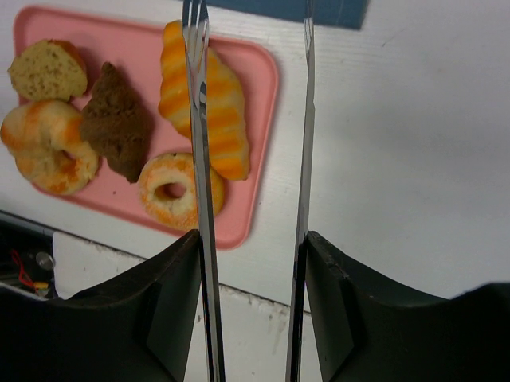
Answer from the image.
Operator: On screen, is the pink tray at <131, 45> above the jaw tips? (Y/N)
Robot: Y.
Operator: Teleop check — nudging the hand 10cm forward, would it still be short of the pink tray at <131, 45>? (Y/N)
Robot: Y
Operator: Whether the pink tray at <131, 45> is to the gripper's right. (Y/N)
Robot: N
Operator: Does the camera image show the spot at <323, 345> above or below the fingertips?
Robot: In the camera image, the spot at <323, 345> is below the fingertips.
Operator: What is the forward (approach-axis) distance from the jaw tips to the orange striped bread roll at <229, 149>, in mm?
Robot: Roughly 137mm ahead of the tips.
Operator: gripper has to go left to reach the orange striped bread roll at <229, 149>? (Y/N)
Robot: Y
